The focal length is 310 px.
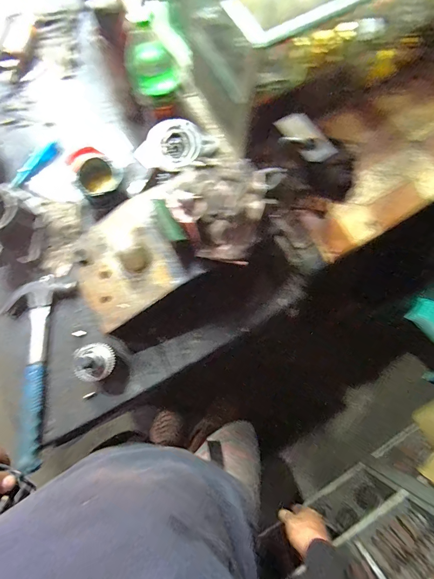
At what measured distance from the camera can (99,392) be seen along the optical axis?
1.862 feet

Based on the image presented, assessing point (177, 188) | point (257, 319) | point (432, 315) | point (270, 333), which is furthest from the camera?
point (270, 333)

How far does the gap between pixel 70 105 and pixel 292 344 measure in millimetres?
1229

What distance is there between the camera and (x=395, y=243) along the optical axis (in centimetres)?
132.4

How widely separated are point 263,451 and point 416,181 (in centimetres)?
119.4

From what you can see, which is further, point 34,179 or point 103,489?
point 34,179

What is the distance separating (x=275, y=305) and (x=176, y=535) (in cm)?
41.3

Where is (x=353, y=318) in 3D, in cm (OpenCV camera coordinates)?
(60.9, 12.9, 140.1)

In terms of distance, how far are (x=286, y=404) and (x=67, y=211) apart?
1214mm

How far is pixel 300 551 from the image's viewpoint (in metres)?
0.543

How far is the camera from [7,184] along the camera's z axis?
65.9 cm

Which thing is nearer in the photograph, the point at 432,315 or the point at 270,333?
the point at 432,315

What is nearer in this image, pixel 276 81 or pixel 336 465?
pixel 276 81

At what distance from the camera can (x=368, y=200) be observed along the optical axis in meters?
0.666

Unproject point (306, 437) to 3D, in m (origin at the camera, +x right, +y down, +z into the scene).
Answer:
(0.385, 0.634, 1.342)

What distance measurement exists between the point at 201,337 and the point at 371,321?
1038 mm

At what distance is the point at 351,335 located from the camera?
1398mm

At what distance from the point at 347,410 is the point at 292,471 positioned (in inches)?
13.49

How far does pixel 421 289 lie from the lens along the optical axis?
1.248 meters

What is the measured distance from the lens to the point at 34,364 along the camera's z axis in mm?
569

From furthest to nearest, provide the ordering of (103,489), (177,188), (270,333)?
(270,333) > (177,188) > (103,489)

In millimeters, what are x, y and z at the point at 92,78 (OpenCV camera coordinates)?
(-303, -512, 760)

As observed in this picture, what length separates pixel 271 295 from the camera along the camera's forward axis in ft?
2.038
